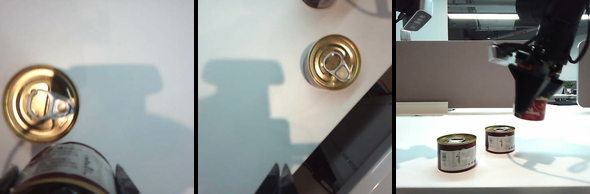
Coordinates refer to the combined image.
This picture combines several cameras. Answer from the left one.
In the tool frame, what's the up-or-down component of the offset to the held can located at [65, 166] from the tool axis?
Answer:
1.8 cm up
